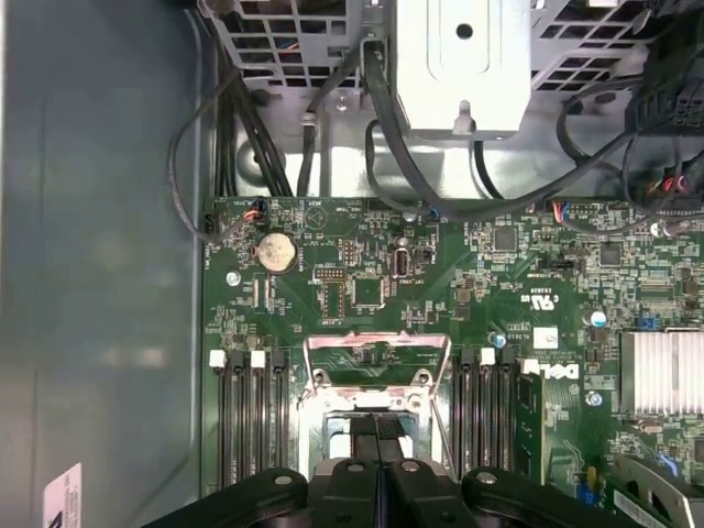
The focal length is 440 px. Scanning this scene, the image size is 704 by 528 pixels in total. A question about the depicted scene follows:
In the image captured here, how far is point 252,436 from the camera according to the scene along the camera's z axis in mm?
233

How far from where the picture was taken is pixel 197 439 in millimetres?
231

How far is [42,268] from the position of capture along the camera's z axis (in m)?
0.117

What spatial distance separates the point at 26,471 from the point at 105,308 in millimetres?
53

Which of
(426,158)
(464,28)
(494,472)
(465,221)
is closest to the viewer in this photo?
(494,472)

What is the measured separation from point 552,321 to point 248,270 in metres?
0.169

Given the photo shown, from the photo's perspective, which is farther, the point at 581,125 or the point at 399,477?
the point at 581,125

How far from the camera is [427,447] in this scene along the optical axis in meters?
0.229

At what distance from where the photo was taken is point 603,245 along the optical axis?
238 millimetres

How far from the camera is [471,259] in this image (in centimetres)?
23.7

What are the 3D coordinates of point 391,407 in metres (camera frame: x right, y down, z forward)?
(0.020, 0.071, 0.224)

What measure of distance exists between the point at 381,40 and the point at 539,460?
0.201 metres

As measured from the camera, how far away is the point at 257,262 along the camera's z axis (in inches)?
9.19

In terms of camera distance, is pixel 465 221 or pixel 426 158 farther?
pixel 426 158

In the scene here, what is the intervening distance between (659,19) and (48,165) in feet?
0.760

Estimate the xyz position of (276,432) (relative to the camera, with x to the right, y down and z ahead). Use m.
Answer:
(-0.040, 0.088, 0.233)

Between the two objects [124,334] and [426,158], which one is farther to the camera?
[426,158]

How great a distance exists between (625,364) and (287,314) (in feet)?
0.602

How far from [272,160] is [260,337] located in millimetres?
99

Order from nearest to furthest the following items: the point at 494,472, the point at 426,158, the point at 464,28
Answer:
the point at 494,472
the point at 464,28
the point at 426,158

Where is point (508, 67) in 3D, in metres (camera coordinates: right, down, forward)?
(0.056, -0.073, 0.155)

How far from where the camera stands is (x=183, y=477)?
216mm

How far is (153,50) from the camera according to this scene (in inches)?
7.12
